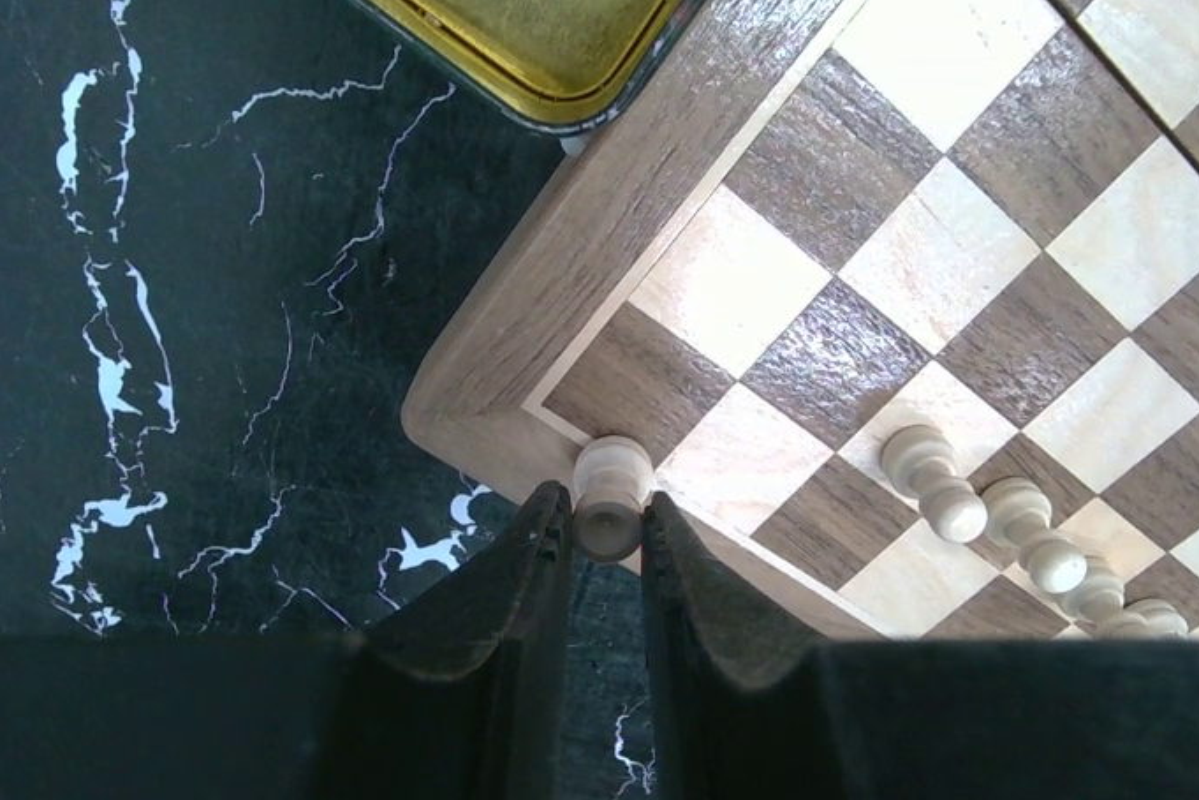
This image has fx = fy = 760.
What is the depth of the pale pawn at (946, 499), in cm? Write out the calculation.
Real span ≈ 2.9 cm
Edge pixels: (896, 432), (976, 539)
Apparent span = √((976 - 896)² + (539 - 432)²) = 134 px
Depth = focal length · real span / apparent span = 760 · 2.9 / 134 = 16.4 cm
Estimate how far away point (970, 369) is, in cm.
16.5
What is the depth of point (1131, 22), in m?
0.133
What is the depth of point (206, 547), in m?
0.210
